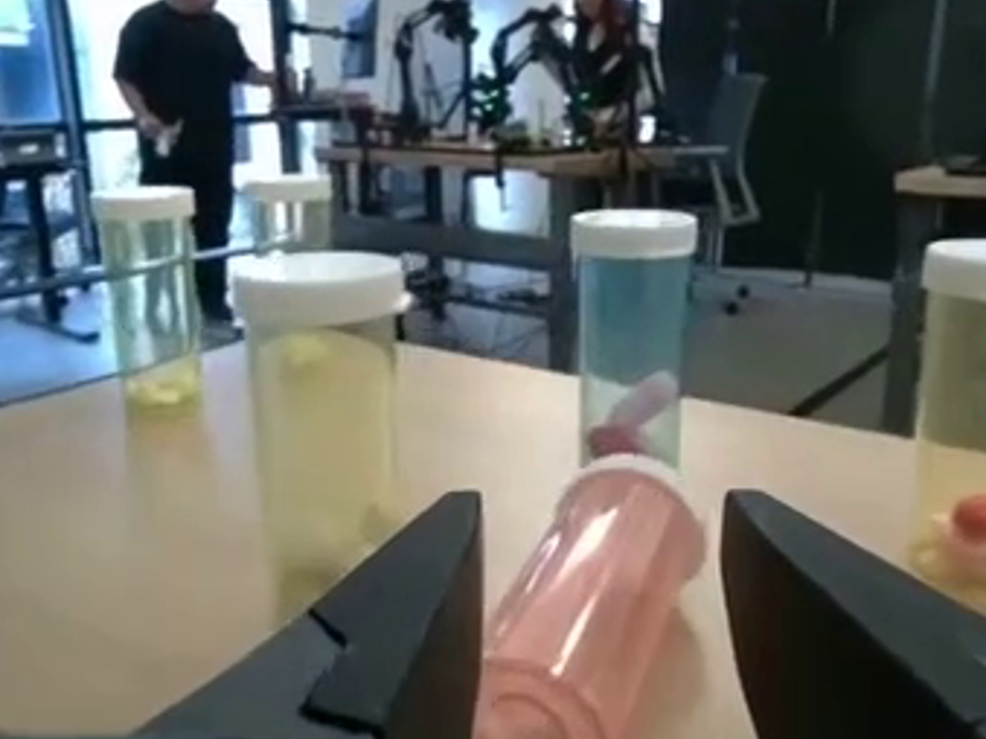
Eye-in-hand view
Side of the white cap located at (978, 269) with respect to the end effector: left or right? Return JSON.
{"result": "right"}
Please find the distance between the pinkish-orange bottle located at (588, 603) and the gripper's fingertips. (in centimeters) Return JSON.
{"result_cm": 2.7}
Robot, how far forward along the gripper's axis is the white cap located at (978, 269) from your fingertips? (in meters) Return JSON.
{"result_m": 0.056}
